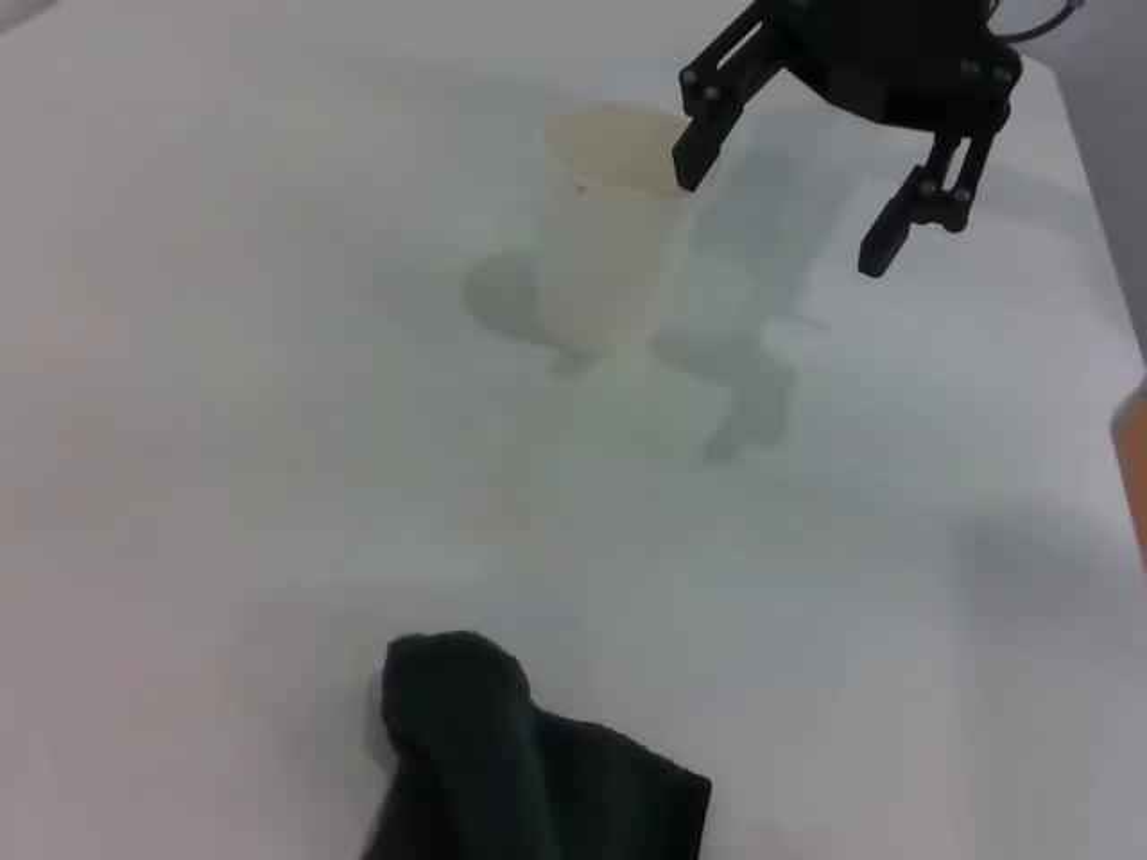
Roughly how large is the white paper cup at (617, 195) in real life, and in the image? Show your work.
Actual span ≈ 9.7 cm
Edge pixels: (614, 356), (620, 105)
Apparent span = √((620 − 614)² + (356 − 105)²) = 251 px
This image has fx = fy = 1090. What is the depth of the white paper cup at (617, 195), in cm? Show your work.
Depth = focal length × actual span / apparent span = 1090 × 9.7 / 251 = 42.1 cm
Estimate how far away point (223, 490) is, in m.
0.357
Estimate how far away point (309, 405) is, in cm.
39.4
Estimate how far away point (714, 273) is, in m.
0.507
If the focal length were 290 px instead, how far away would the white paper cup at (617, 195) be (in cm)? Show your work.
Depth = focal length × actual span / apparent span = 290 × 9.7 / 251 = 11.2 cm
